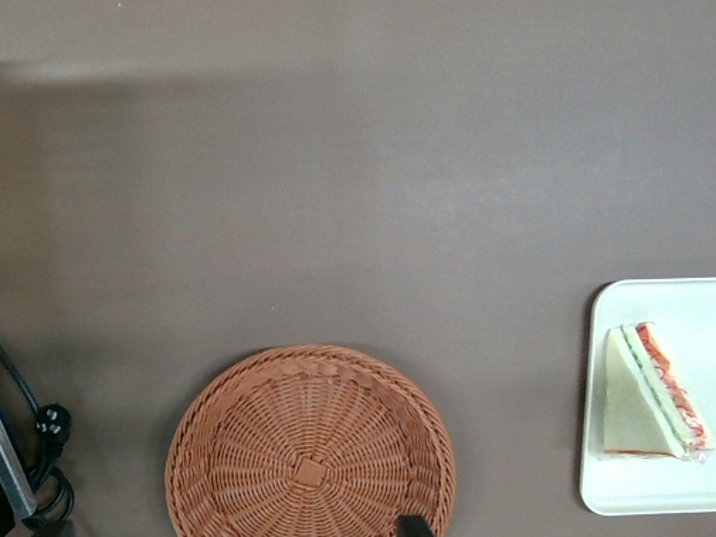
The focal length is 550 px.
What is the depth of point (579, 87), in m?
0.54
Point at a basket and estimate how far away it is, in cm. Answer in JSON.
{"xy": [309, 476], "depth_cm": 59.5}
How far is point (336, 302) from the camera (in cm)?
57.5
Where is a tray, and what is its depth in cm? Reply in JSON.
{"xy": [699, 485], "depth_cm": 62.0}
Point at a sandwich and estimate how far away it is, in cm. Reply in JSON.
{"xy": [652, 411], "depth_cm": 52.2}
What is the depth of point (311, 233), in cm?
56.2
